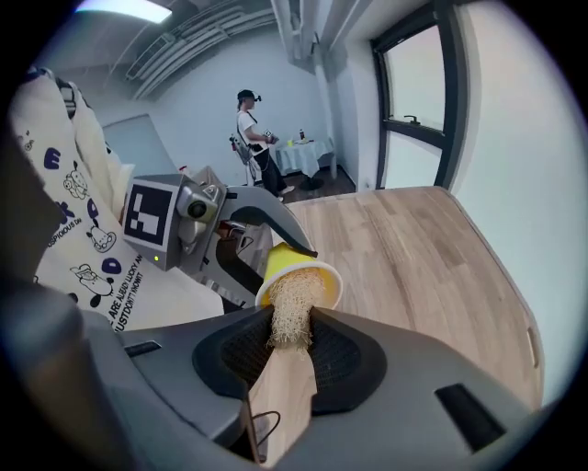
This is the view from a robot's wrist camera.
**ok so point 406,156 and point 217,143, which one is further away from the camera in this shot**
point 217,143

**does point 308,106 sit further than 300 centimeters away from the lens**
no

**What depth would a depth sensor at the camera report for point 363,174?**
approximately 145 centimeters

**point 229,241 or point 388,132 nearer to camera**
point 229,241

